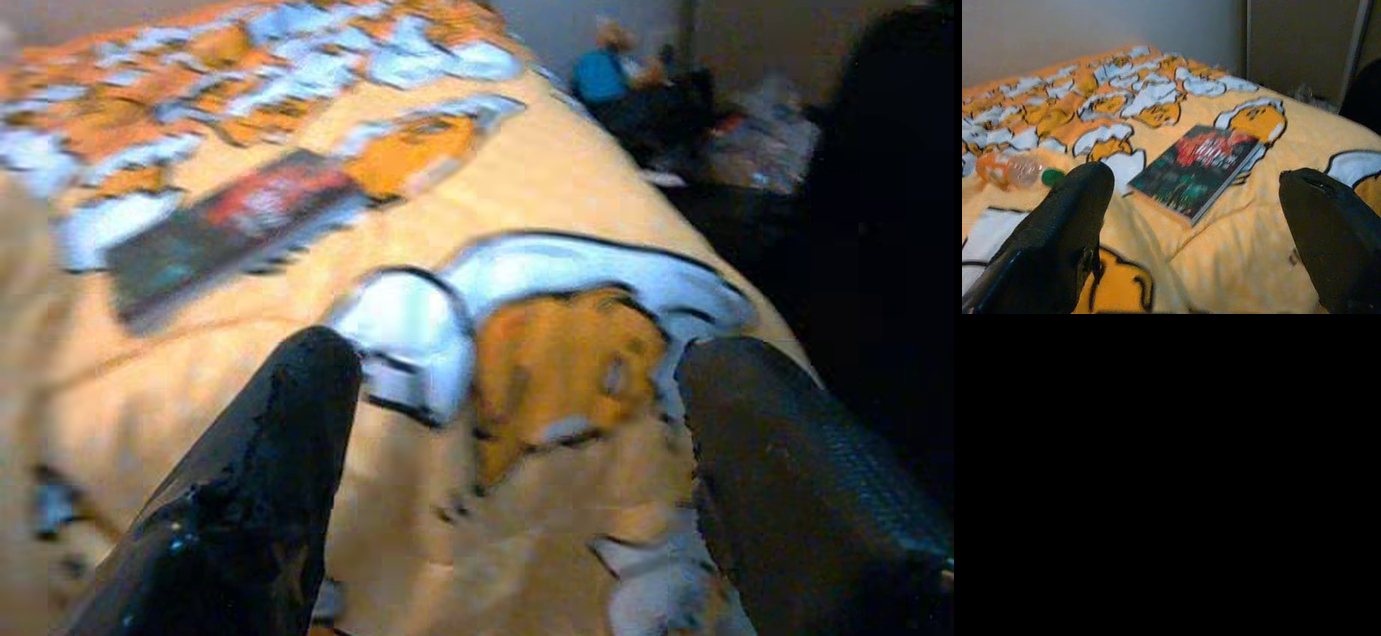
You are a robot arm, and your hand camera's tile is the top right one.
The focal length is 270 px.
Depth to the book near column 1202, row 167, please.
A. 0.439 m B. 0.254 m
A. 0.439 m
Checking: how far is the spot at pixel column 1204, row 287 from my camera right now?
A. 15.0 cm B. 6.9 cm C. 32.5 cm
C. 32.5 cm
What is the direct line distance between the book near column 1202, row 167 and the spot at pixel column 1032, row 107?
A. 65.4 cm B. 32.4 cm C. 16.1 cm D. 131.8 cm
A. 65.4 cm
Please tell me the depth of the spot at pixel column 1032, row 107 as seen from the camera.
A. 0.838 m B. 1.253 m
A. 0.838 m
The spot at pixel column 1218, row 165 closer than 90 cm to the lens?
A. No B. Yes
B. Yes
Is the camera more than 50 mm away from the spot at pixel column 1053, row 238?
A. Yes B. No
A. Yes
